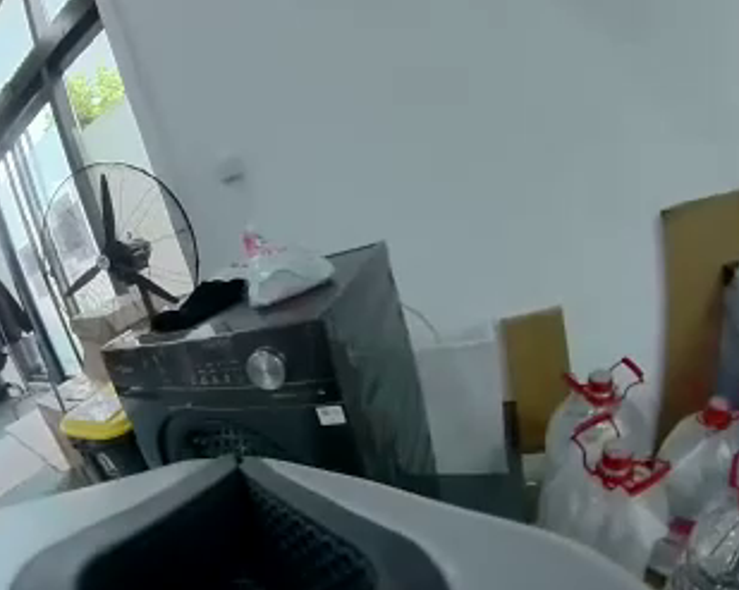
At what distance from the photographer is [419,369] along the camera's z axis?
3.419 feet

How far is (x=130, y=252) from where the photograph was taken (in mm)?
1151

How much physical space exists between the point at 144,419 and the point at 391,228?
898 mm

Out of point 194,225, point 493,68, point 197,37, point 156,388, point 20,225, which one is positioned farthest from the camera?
point 20,225

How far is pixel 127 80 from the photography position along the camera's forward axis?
1.158 meters

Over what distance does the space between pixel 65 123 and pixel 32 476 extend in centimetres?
225.5

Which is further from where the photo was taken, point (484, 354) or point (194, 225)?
point (194, 225)

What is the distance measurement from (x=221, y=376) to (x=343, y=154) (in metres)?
0.833

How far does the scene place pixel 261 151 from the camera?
1170mm

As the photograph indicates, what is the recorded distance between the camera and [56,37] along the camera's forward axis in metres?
1.310

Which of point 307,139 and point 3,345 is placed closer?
point 307,139

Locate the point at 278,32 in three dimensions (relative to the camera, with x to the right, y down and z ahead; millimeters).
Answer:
(-241, -867, 1008)

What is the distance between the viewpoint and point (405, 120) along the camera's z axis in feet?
3.438

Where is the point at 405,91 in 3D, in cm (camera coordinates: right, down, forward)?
(13.3, -58.9, 101.9)

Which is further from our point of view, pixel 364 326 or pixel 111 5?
pixel 111 5

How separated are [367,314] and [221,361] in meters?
0.273

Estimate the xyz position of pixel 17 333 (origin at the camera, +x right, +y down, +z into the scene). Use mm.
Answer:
(-3177, 408, 2293)

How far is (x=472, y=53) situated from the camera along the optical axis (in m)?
0.944

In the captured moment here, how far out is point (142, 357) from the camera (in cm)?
60.3

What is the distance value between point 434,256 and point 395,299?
330 mm

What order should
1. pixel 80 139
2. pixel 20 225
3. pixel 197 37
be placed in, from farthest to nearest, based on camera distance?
pixel 20 225
pixel 80 139
pixel 197 37

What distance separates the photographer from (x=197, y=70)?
3.603 ft

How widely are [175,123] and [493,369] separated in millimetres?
1404
